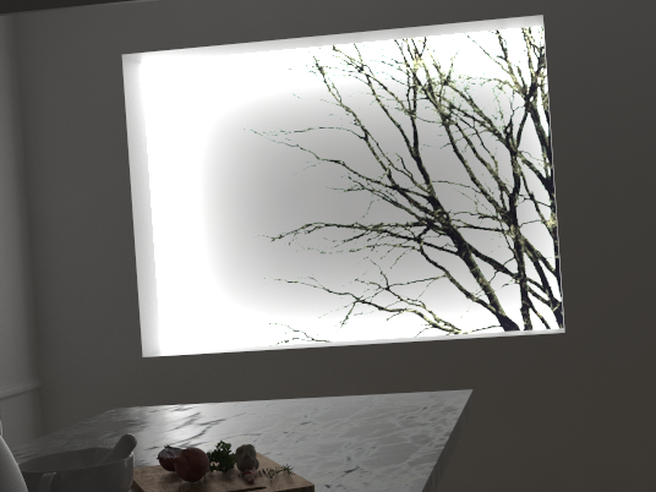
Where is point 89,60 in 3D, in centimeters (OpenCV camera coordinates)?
(-99, -77, 461)

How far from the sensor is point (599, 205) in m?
4.19

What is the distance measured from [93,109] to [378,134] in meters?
1.21

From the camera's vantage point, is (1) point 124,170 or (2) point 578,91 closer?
(2) point 578,91

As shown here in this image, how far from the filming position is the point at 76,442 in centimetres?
219

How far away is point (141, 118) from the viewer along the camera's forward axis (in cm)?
475

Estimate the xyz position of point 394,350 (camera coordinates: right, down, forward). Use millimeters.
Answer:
(269, 421, 4358)

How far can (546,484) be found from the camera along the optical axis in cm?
424

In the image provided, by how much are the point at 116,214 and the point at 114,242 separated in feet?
0.39

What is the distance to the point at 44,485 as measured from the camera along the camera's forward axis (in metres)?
1.41

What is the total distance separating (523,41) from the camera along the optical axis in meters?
4.65

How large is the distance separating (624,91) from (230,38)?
5.27 ft

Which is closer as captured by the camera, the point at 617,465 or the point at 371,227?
the point at 617,465

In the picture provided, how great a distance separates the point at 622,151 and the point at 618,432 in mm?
1104

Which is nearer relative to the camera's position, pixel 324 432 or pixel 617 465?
pixel 324 432

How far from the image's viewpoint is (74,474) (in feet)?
4.74

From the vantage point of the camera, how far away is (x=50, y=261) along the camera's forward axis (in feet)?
15.2

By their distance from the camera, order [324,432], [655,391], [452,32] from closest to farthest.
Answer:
[324,432], [655,391], [452,32]

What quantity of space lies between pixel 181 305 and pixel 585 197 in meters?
1.89

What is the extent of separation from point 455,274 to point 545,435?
838 millimetres

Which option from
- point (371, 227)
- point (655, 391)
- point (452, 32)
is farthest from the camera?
point (371, 227)

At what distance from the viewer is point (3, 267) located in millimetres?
4425

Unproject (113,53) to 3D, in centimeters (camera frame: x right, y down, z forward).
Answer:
(-89, -80, 459)
